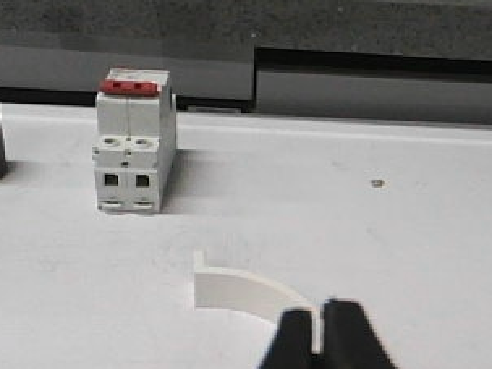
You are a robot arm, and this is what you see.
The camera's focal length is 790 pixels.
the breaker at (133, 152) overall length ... 3.2 in
